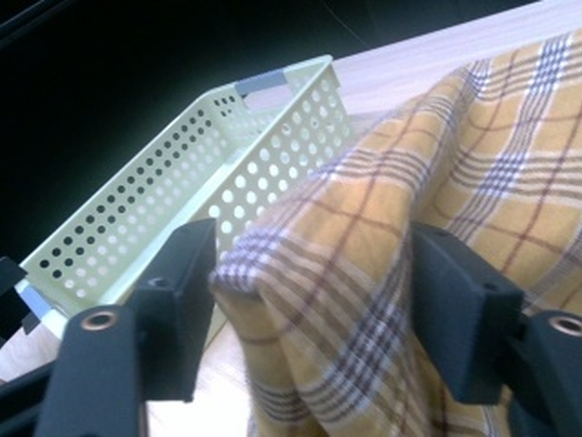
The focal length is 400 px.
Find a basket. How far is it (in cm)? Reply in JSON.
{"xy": [197, 150], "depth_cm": 48.2}
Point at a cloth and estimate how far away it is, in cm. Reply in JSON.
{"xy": [506, 159], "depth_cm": 13.4}
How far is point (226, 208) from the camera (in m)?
0.28
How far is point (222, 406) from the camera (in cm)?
23.8
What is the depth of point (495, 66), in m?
0.16
